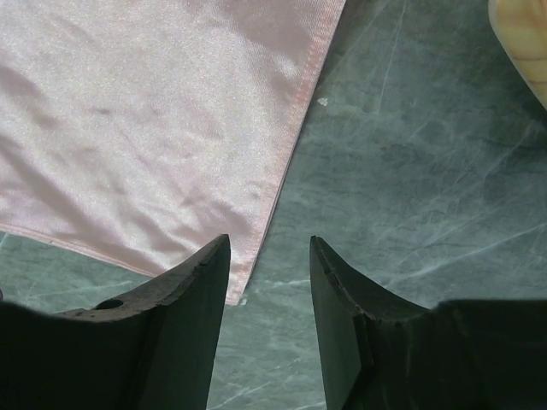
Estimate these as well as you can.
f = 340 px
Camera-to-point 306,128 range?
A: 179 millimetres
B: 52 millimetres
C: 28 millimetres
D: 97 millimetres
A
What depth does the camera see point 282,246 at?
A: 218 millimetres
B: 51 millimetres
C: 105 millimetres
A
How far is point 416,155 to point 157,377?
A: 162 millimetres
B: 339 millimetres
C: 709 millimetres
A
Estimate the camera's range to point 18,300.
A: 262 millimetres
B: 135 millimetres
A
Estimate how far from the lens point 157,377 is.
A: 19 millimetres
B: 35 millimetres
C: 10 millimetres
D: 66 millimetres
D
